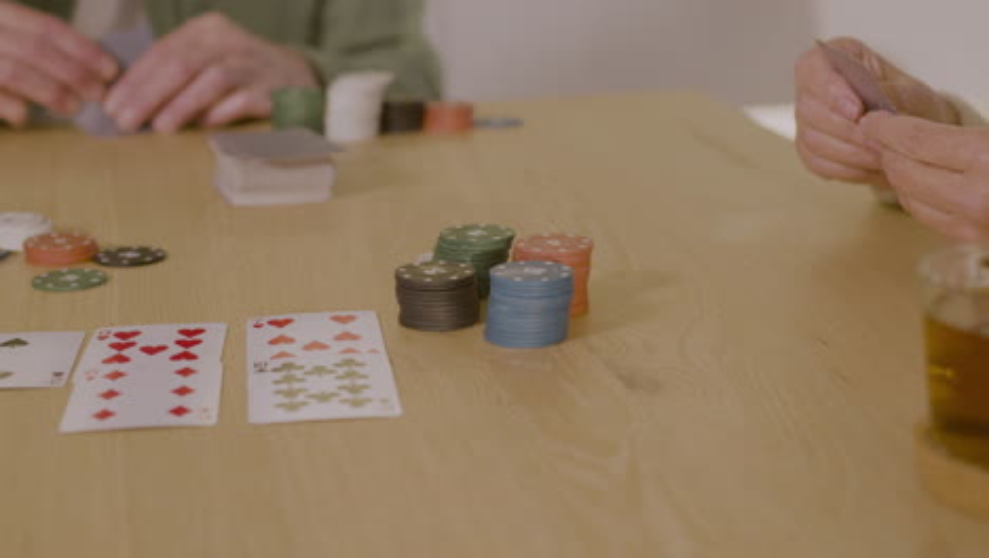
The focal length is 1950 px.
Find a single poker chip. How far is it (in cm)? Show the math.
Position in the image: (68, 280)
Endpoints: (32, 282), (106, 277)
Apparent span = √((106 − 32)² + (282 − 277)²) = 74 px
True span ≈ 3.8 cm
Distance from the camera = focal length × true span ÷ apparent span = 1950 × 3.8 ÷ 74 = 100.1 cm
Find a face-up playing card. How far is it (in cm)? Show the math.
Position in the image: (148, 379)
Endpoints: (66, 406), (220, 360)
Apparent span = √((220 − 66)² + (406 − 360)²) = 161 px
True span ≈ 7.1 cm
Distance from the camera = focal length × true span ÷ apparent span = 1950 × 7.1 ÷ 161 = 86.0 cm
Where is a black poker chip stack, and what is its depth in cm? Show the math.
Position in the image: (438, 296)
Endpoints: (396, 292), (478, 301)
Apparent span = √((478 − 396)² + (301 − 292)²) = 82 px
True span ≈ 3.9 cm
Distance from the camera = focal length × true span ÷ apparent span = 1950 × 3.9 ÷ 82 = 92.7 cm
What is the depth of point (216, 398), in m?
0.834
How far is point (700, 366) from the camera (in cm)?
86.7
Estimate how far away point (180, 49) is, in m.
1.459
